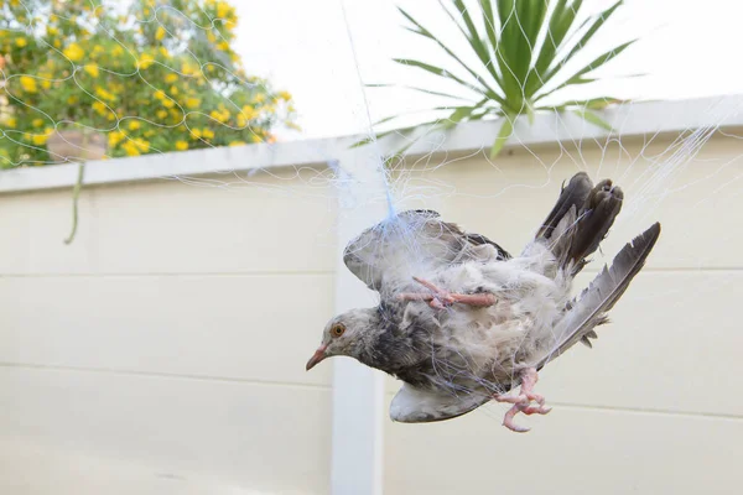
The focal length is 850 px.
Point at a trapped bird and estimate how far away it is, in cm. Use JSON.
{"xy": [481, 303], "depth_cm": 56.8}
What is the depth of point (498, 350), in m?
0.57
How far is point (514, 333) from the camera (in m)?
0.58
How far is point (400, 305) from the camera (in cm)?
58.0
